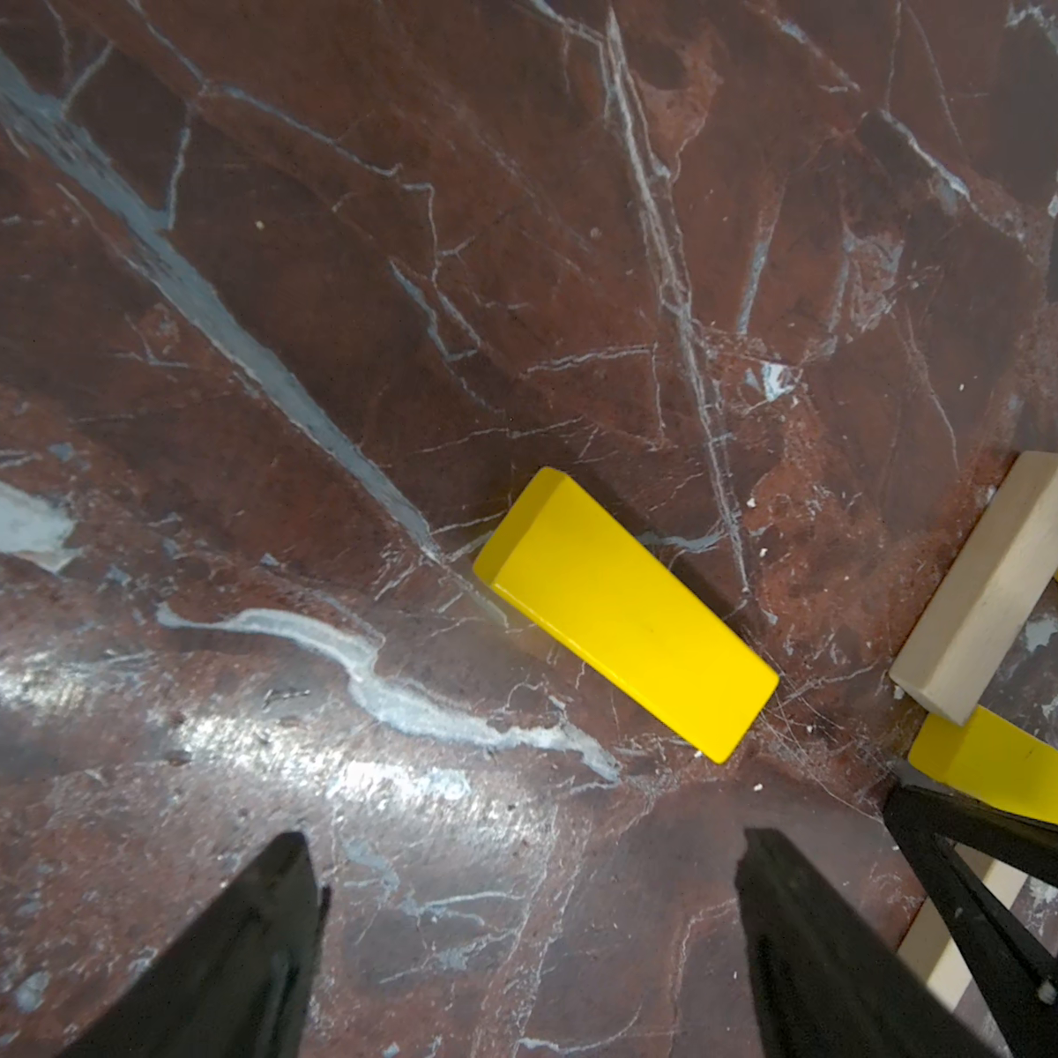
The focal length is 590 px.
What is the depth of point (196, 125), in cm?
10.9
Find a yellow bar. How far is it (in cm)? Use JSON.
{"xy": [981, 758], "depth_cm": 21.6}
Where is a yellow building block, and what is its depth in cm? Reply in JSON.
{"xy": [563, 560], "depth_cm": 13.7}
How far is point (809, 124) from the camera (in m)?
0.15
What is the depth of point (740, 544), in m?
0.17
